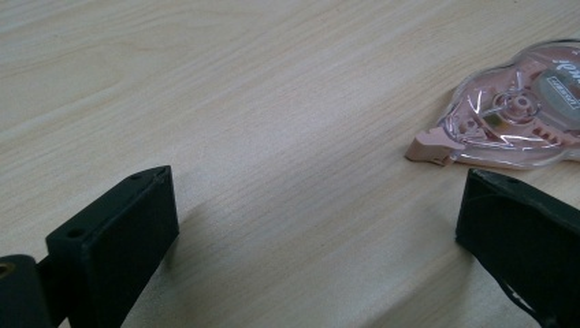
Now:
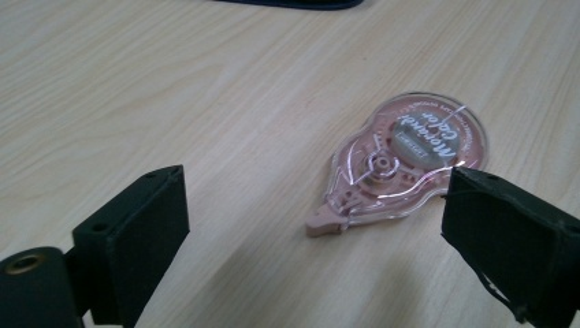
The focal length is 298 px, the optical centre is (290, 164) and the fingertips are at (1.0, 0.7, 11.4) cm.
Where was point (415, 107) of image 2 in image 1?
[577, 55]
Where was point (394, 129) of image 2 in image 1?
[544, 72]
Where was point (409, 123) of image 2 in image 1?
[567, 70]
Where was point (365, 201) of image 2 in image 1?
[486, 138]
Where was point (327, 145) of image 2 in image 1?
[448, 78]
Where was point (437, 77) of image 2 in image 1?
out of view
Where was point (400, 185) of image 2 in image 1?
[532, 135]
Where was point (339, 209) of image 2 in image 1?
[456, 136]
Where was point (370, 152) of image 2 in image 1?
[503, 91]
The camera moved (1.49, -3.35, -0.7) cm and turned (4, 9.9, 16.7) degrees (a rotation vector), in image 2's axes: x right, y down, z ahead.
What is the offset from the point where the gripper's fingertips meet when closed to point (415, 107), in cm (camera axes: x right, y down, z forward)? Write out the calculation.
Same point in image 1: (577, 55)
Lens distortion: small
Without the rotation = (577, 55) rotated by (-4, -9.9, -16.7) degrees = (453, 30)
Parallax in y = 30 − 107 = -77 px
Pixels from centre = 30 − 164 = -134 px
Depth = (focal length × move down − pixels from centre × move ahead) ÷ parallax = (298 × (-3.35) − (-134) × (-0.7)) ÷ (-77) = (-998.3 − 93.8) ÷ (-77) = -1092.1 ÷ (-77) = 14.2 cm
Right of the camera = (x − centre x) × depth ÷ focal length = (415 − 290) × 14.2 ÷ 298 = 6.0 cm
Down from the camera = (y − centre y) × depth ÷ focal length = (107 − 164) × 14.2 ÷ 298 = -2.7 cm
Offset = (right, down, depth) − fingertips = (6.0, -2.7, 14.2) − (1.0, 0.7, 11.4) = (5.0, -3.4, 2.8) cm
Between the fingers? no
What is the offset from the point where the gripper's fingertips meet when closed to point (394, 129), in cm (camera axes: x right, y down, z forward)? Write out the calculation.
Same point in image 1: (544, 72)
Lens distortion: small
Without the rotation = (544, 72) rotated by (-4, -9.9, -16.7) degrees = (434, 50)
Parallax in y = 50 − 129 = -79 px
Pixels from centre = 50 − 164 = -114 px
Depth = (focal length × move down − pixels from centre × move ahead) ÷ parallax = (298 × (-3.35) − (-114) × (-0.7)) ÷ (-79) = (-998.3 − 79.8) ÷ (-79) = -1078.1 ÷ (-79) = 13.6 cm
Right of the camera = (x − centre x) × depth ÷ focal length = (394 − 290) × 13.6 ÷ 298 = 4.7 cm
Down from the camera = (y − centre y) × depth ÷ focal length = (129 − 164) × 13.6 ÷ 298 = -1.6 cm
Offset = (right, down, depth) − fingertips = (4.7, -1.6, 13.6) − (1.0, 0.7, 11.4) = (3.7, -2.3, 2.2) cm
Between the fingers? no
